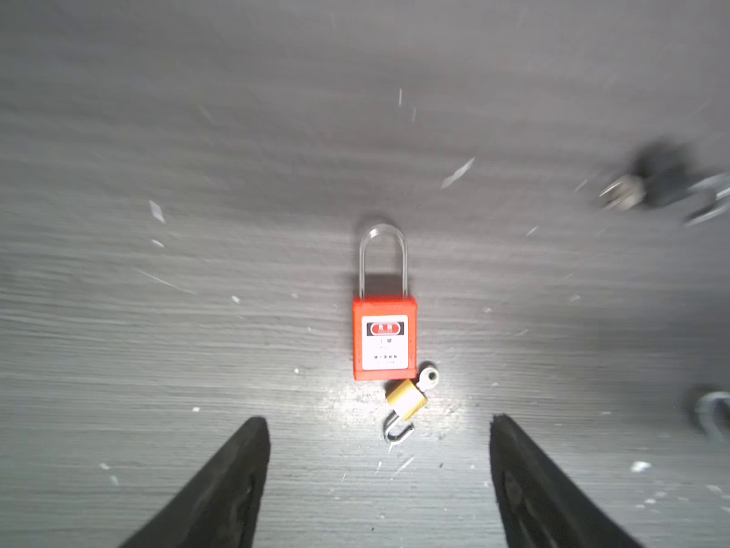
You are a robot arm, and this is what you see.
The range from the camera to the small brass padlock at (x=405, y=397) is 20.2cm.
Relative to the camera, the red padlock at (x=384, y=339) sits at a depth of 18.5cm.
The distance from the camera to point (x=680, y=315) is 21.1cm.
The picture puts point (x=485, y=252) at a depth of 20.1cm.
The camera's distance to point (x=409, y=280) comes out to 20.2cm.
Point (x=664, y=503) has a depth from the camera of 22.9cm.
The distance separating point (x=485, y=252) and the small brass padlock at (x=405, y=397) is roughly 10.3cm.
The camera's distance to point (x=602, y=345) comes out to 21.2cm.
